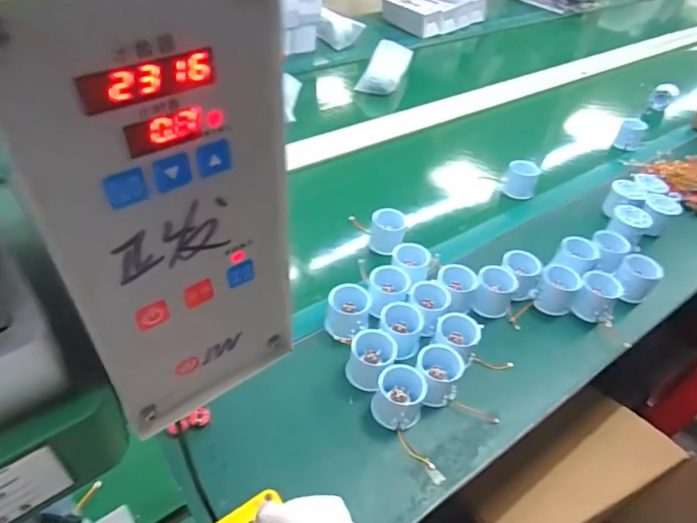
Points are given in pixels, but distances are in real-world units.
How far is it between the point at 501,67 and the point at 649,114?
0.86 metres

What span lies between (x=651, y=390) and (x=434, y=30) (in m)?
1.25

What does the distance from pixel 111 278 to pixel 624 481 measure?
95.9cm

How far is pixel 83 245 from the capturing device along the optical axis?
155mm

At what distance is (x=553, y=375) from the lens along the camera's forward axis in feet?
2.12

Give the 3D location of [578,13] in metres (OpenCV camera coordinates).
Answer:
(0.940, -1.015, 2.079)

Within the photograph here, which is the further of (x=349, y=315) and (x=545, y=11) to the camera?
(x=545, y=11)

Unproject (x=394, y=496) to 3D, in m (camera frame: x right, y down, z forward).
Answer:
(0.048, 0.241, 0.523)

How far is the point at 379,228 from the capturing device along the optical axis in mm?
780

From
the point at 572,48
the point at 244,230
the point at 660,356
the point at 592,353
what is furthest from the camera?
the point at 572,48

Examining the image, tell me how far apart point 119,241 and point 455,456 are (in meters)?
0.49

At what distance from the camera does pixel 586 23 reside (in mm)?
2192

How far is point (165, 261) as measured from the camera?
0.18 meters

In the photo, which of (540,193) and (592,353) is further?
(540,193)

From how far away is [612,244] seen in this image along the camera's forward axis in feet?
2.54

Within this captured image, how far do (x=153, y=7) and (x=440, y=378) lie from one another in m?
0.53

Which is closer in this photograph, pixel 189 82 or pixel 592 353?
pixel 189 82

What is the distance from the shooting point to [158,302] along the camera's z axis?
19.1cm

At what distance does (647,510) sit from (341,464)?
901mm

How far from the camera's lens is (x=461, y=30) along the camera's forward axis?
1.75 metres

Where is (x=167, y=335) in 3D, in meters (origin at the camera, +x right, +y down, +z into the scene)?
(-0.073, 0.030, 0.205)

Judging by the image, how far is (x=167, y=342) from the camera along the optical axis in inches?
8.19

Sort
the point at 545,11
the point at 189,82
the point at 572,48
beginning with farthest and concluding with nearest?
1. the point at 572,48
2. the point at 545,11
3. the point at 189,82
